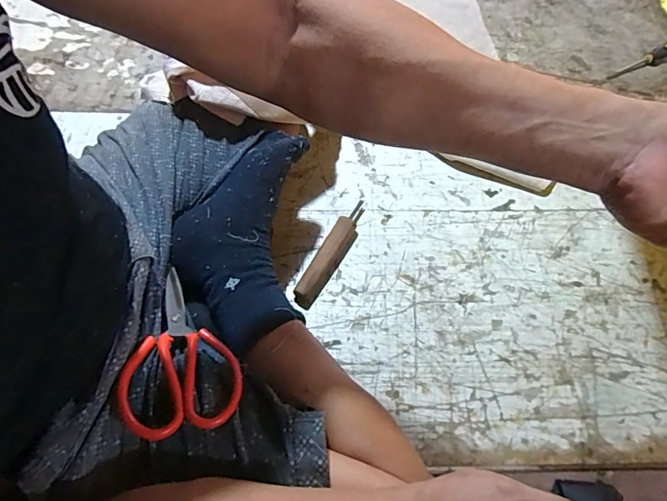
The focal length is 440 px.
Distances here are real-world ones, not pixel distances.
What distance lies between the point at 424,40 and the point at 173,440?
375 mm

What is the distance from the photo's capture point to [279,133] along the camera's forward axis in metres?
0.60

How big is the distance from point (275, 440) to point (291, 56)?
12.17 inches

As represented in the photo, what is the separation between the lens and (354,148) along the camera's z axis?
2.470 ft

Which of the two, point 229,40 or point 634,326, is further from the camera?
point 634,326

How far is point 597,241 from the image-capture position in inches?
26.65

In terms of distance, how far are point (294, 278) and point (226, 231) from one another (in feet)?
0.49

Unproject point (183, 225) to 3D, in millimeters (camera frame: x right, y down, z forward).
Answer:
(-171, -28, 501)

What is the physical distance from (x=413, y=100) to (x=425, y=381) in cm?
37.9

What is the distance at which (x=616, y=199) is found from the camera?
0.28m

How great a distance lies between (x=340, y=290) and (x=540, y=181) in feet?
1.23

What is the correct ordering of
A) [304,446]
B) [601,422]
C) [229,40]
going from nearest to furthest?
[229,40], [304,446], [601,422]

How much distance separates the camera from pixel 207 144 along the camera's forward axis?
0.56 metres

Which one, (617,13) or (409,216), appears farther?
(617,13)

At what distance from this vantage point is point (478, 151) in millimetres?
310

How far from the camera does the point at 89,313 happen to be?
352mm

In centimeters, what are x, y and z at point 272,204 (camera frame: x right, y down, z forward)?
(-7.7, -5.8, 55.2)

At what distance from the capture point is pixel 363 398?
416 mm

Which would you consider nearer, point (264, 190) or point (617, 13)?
point (264, 190)

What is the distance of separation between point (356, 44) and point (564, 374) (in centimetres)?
49.7

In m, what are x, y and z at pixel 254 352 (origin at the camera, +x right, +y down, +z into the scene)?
(-0.080, 0.103, 0.446)

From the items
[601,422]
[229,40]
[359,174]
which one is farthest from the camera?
[359,174]

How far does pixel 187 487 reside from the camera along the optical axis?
0.34 metres
